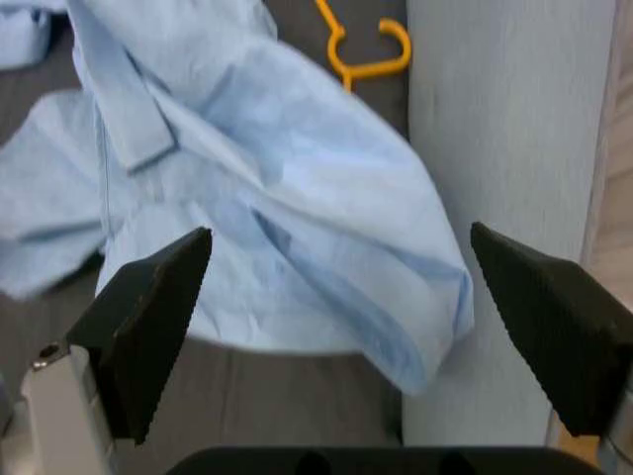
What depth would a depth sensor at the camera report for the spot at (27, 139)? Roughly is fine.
32 cm
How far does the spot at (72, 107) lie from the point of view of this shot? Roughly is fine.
32 cm
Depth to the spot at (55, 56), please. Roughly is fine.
36 cm
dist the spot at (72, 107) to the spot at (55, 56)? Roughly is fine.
8 cm
